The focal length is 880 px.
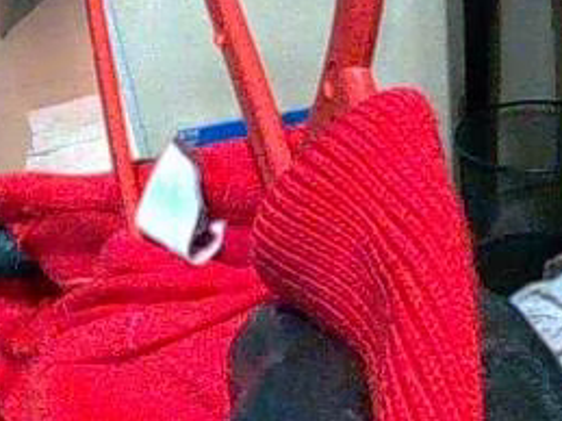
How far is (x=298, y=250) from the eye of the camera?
0.249 feet

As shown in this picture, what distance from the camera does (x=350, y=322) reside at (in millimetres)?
71

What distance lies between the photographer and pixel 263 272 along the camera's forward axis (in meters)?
0.081

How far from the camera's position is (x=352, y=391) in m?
0.068

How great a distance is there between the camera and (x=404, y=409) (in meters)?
0.062

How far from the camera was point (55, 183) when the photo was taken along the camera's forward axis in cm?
31.9

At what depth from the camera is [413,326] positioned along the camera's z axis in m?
0.065

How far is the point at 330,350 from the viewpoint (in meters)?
0.073
